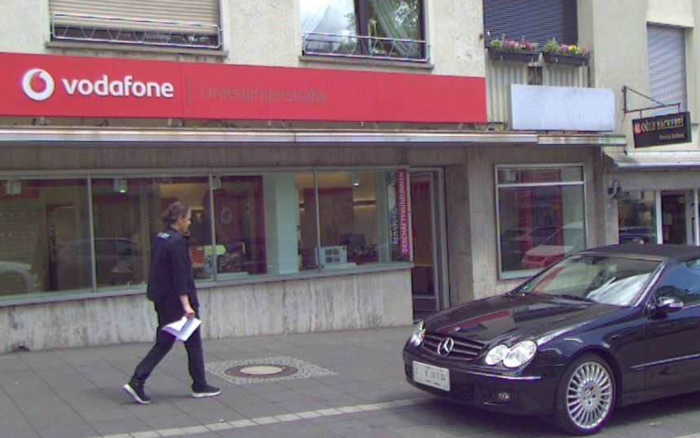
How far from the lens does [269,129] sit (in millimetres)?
9941

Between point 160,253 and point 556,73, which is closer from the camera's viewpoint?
point 160,253

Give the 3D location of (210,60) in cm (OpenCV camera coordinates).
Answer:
(-171, -186, 969)

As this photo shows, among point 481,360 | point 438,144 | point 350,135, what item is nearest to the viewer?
point 481,360

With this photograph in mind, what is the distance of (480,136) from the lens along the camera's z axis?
11687 mm

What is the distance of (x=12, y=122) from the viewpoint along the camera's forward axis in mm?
8451

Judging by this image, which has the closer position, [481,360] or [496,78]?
[481,360]

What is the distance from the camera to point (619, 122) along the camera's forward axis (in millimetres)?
14632

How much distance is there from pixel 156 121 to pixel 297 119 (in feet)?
6.78

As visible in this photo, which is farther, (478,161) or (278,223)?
(478,161)

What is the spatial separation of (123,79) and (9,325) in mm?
3104

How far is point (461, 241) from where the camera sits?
1302 centimetres

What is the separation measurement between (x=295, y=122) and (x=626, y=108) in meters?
6.75

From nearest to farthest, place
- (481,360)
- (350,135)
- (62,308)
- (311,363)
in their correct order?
(481,360) → (311,363) → (62,308) → (350,135)

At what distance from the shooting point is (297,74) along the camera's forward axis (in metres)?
10.3

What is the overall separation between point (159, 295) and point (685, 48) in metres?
12.7

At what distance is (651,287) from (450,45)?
5.48 meters

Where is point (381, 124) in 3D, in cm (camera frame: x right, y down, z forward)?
(42, -124, 1088)

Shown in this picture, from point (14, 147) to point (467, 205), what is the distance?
6.91 meters

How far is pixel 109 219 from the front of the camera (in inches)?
587

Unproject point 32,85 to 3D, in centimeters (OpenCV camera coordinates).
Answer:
(-347, -140, 863)

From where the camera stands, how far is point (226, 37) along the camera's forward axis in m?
10.7

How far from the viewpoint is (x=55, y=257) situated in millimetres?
18443
